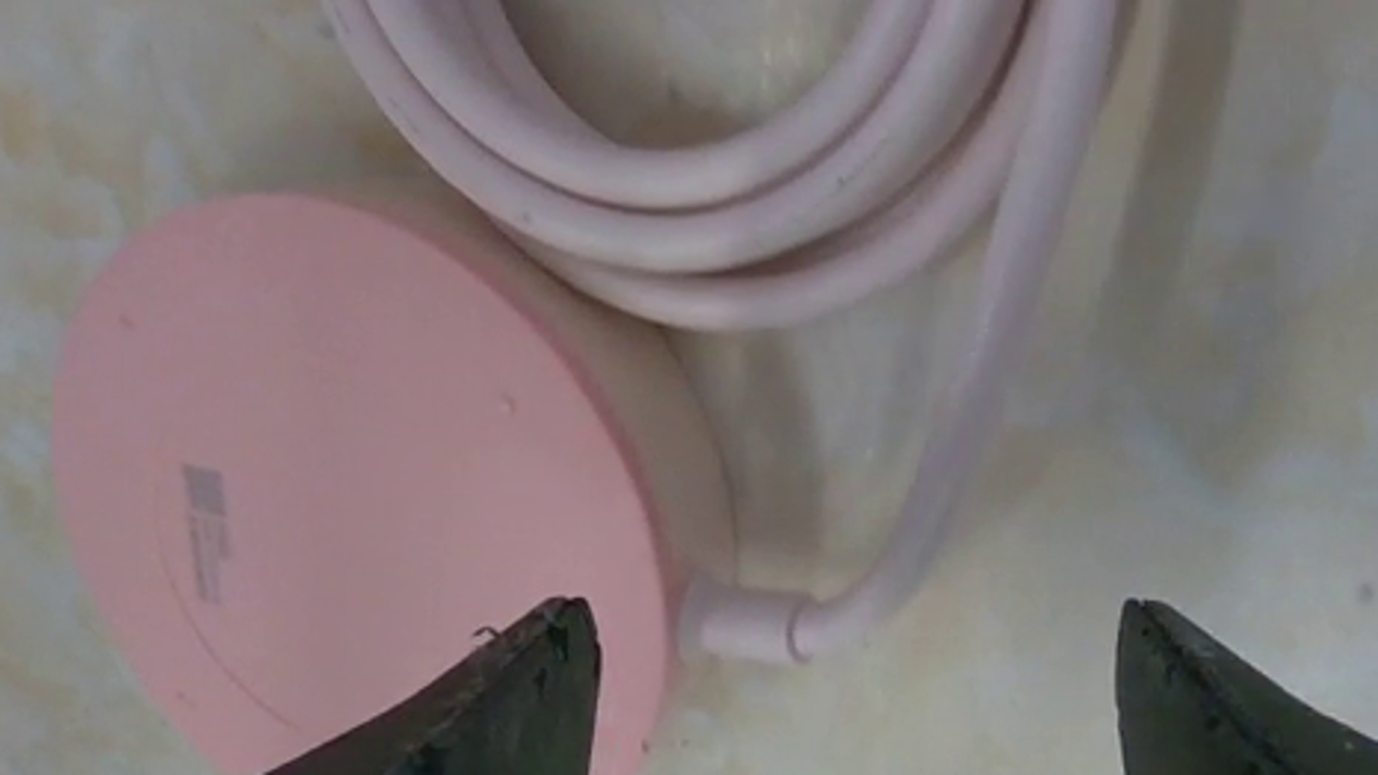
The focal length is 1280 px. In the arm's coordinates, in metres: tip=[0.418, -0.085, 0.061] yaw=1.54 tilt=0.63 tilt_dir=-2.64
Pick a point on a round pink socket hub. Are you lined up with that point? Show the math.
Round pink socket hub: pixel (385, 454)
Spot straight below the gripper: (924, 551)
Error right in the picture ~ -0.073 m
Error up in the picture ~ 0.010 m
Picture right, in the arm's axes = (cos(yaw), sin(yaw)) = (cos(1.54), sin(1.54)) = (0.031, 1.000)
Picture up, in the arm's axes = (-sin(yaw), cos(yaw)) = (-1.000, 0.031)
Move = error right * picture right + error up * picture up = -0.073 * (0.031, 1.000) + 0.010 * (-1.000, 0.031) = (-0.012, -0.073) m
Goal = tip + move = (0.418, -0.085) + (-0.012, -0.073) = (0.406, -0.158) m
Length of the move = sqrt((-0.012)**2 + (-0.073)**2) = 0.074 m
Lined up (within 0.02 m)? 0.074 >= 0.02, so no
